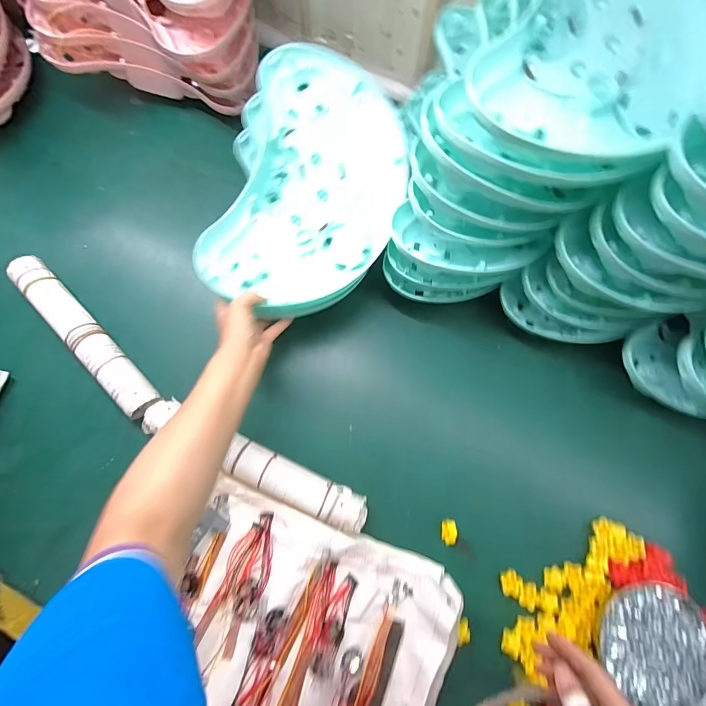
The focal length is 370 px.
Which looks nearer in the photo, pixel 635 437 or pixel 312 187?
pixel 312 187

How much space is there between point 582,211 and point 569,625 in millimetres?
495

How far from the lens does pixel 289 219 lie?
504mm

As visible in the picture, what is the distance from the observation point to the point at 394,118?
502 millimetres

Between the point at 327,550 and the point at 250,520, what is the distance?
0.106 meters

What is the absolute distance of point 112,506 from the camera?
320 mm

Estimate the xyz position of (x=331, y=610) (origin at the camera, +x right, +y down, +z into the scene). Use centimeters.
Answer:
(-2.6, 31.8, 46.2)

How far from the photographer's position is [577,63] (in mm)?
361

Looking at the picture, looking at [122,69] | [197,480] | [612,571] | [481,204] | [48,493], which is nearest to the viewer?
[197,480]

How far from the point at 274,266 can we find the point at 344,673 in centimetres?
51.4

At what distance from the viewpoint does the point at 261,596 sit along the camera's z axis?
46.4 cm

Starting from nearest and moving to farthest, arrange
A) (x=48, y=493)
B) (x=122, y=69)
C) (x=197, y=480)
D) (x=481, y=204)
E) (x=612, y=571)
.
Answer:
(x=197, y=480) < (x=481, y=204) < (x=612, y=571) < (x=48, y=493) < (x=122, y=69)

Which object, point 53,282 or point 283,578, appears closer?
point 283,578

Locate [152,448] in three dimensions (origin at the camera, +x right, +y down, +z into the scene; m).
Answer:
(-0.187, 0.089, 0.350)

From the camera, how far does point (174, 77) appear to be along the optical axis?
0.626 m

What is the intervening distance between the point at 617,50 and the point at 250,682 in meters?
0.788

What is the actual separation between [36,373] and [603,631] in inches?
33.21

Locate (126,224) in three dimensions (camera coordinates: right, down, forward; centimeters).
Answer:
(-37.4, -21.3, 61.8)

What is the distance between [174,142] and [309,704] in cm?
85.2

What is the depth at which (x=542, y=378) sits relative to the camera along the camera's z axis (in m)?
0.568

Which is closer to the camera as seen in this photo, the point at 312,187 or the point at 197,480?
the point at 197,480

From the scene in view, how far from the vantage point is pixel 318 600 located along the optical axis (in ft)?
1.532

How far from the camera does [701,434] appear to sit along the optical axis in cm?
53.5
